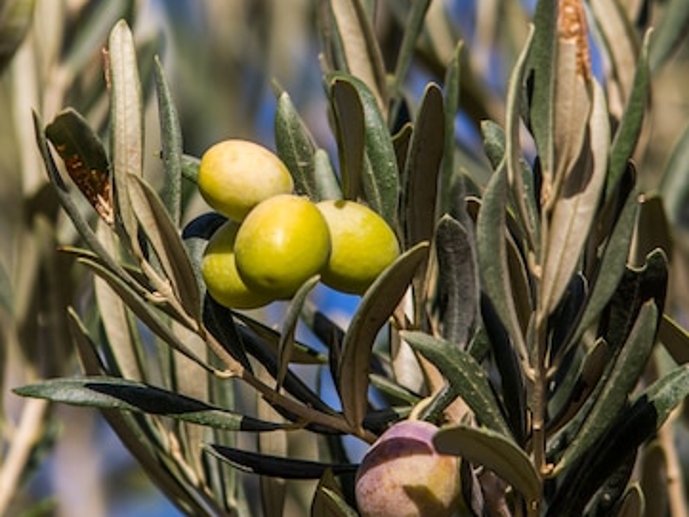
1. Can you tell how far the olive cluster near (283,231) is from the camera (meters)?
~0.367 m
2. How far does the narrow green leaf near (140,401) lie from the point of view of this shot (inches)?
~15.8 in
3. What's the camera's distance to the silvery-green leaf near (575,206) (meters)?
~0.391 m
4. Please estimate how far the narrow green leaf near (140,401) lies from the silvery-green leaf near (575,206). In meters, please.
~0.079 m
